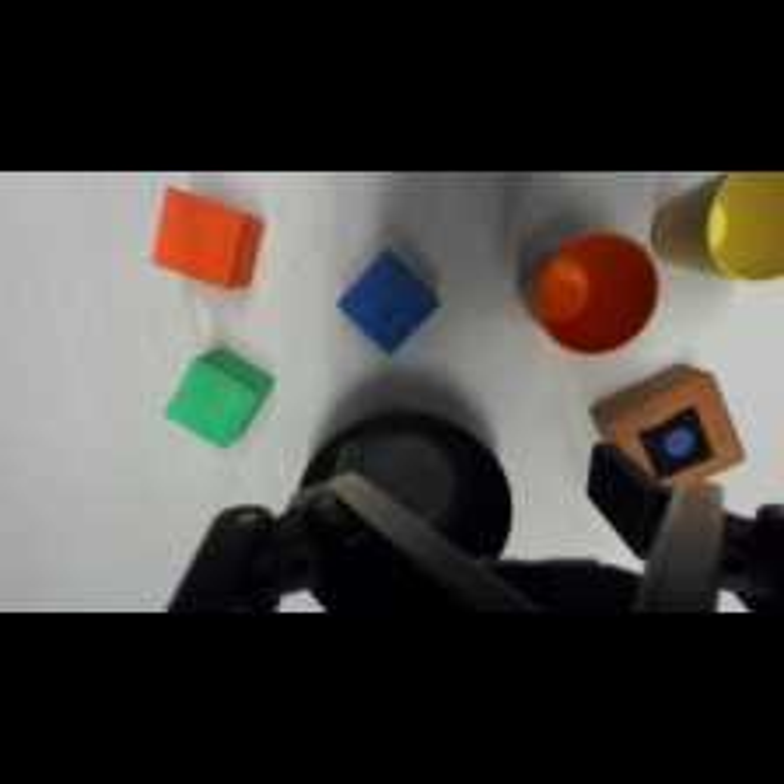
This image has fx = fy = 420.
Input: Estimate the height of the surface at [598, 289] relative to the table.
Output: 0.8in
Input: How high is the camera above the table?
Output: 14.3in
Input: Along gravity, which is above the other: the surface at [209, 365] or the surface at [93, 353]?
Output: the surface at [209, 365]
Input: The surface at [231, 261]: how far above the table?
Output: 1.9in
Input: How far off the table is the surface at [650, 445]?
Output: 1.7in
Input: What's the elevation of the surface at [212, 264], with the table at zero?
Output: 1.9in
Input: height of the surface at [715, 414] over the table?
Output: 1.8in
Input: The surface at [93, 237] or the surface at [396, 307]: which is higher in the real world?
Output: the surface at [396, 307]
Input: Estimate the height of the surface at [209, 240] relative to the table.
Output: 1.9in
